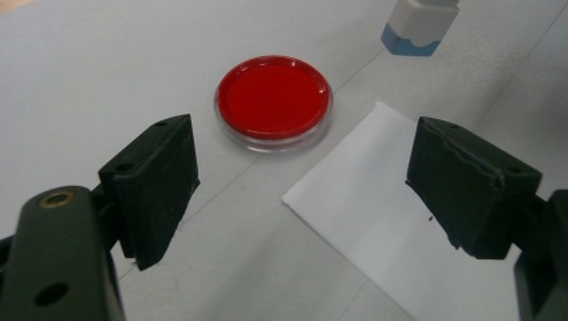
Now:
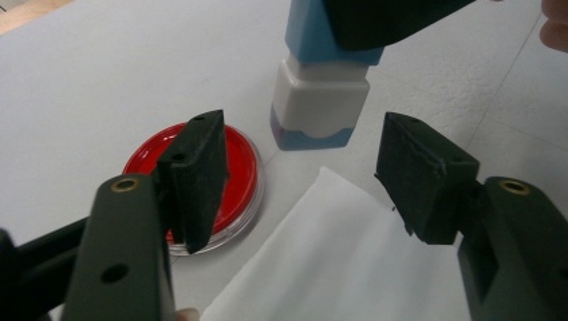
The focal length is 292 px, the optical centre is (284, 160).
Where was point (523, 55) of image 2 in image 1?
[550, 32]
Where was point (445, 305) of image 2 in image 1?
hidden
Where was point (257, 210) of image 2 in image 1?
[325, 128]
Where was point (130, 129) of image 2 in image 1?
[213, 61]
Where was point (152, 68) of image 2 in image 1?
[226, 17]
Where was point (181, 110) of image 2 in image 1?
[255, 51]
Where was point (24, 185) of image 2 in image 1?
[130, 95]
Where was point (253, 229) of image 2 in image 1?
[323, 140]
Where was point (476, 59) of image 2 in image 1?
[509, 33]
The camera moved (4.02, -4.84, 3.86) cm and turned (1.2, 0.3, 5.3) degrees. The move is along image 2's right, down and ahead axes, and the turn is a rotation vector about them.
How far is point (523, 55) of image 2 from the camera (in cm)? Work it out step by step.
In image 1: (550, 32)
Lens distortion: small
Without the rotation = (550, 32) rotated by (-1.2, -0.3, -5.3) degrees = (532, 16)
Shift in y = 16 - 55 = -39 px
Pixels from centre = 16 - 160 = -144 px
Depth = (focal length * move down - pixels from centre * move ahead) / shift = (292 * (-4.84) - (-144) * 3.86) / (-39) = (-1413.28 - (-555.84)) / (-39) = -857.44 / (-39) = 22.0 cm
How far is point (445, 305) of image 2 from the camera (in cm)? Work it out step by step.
In image 1: hidden, so can't triangulate
Depth: about 13.1 cm
